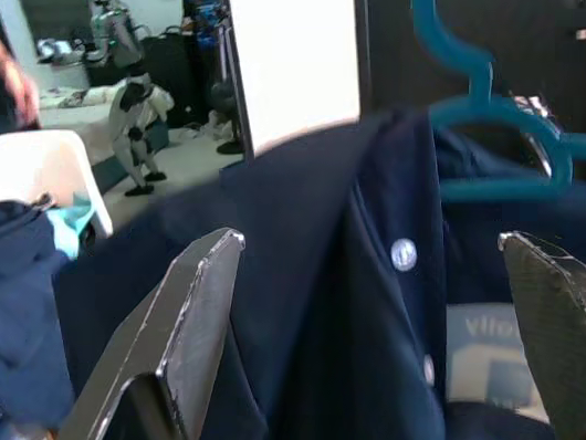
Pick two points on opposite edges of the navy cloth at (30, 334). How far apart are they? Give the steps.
Physical size: about 26.8 cm
Edge pixels: (30, 208), (30, 422)
Apparent size = 422 - 208 = 214 px
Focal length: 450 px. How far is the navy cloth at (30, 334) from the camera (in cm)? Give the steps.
Depth = focal length * physical size / apparent size = 450 * 26.8 / 214 = 56.4 cm
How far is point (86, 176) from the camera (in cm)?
87.3
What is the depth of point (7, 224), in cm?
57.2
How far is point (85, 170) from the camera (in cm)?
87.3
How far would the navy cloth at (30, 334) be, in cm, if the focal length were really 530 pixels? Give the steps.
Depth = focal length * physical size / apparent size = 530 * 26.8 / 214 = 66.4 cm
